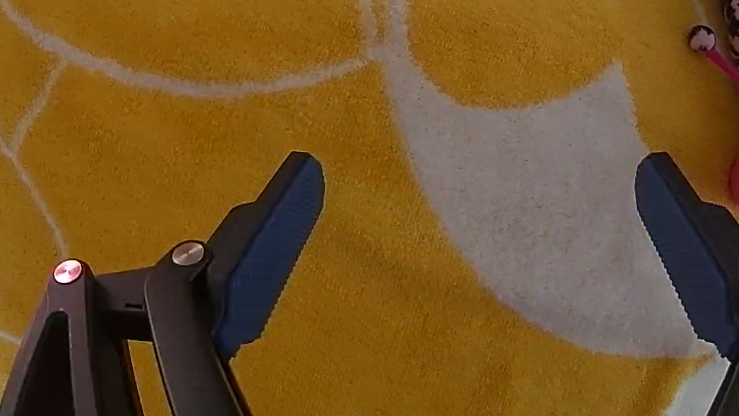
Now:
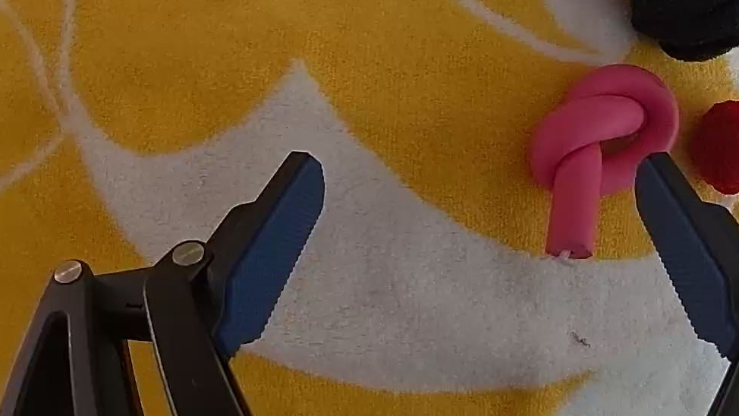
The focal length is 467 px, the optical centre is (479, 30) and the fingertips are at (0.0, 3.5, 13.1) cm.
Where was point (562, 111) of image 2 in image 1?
out of view
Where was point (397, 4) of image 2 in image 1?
[680, 39]
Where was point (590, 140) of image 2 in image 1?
out of view
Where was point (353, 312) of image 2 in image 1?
[598, 273]
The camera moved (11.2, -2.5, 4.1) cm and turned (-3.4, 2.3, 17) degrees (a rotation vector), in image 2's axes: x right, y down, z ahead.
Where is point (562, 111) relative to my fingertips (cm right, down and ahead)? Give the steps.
Same point in image 1: out of view, so can't triangulate
Estimated depth ≈ 15.8 cm
Right of the camera = (x − centre x) × depth / focal length = (562 − 479) × 15.8 / 467 = 2.8 cm
Down from the camera = (y − centre y) × depth / focal length = (111 − 30) × 15.8 / 467 = 2.7 cm
From the fingertips = (right, down, depth) − fingertips = (2.8, 2.7, 15.8) − (0.0, 3.5, 13.1) = (2.8, -0.8, 2.7) cm
Is that point where the fingertips would close? no
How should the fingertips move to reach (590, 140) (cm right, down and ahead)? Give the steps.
Same point in image 1: out of view, so can't triangulate
Estimated depth ≈ 15.5 cm
Right of the camera ≈ 3.8 cm
Down from the camera ≈ 3.8 cm
From the fingertips = (right, down, depth) − fingertips = (3.8, 3.8, 15.5) − (0.0, 3.5, 13.1) = (3.8, 0.3, 2.4) cm
Is that point where the fingertips would close? no
